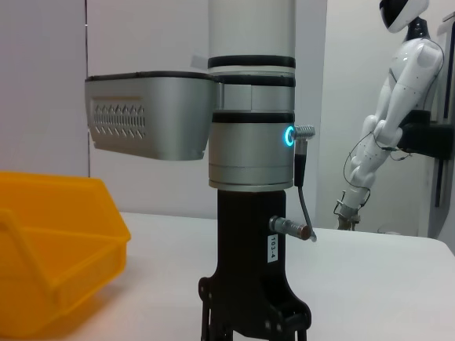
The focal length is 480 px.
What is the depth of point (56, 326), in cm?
44.7
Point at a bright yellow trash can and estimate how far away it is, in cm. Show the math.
Position in the image: (54, 246)
Endpoints: (65, 176), (65, 331)
Size in pixels = 331 - 176 = 155 px
True size ≈ 16.5 cm
Distance = focal length * true size / size in pixels = 480 * 16.5 / 155 = 51.1 cm
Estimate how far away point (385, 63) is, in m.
2.438
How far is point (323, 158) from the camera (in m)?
2.553
